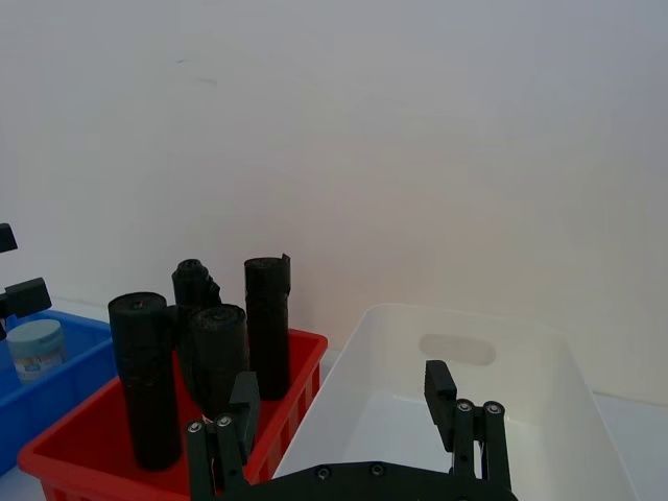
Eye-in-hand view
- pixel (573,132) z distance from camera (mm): 406
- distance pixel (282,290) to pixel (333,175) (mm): 159
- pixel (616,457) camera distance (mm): 256
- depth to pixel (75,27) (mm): 537
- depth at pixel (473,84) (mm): 421
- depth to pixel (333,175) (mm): 500
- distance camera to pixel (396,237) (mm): 501
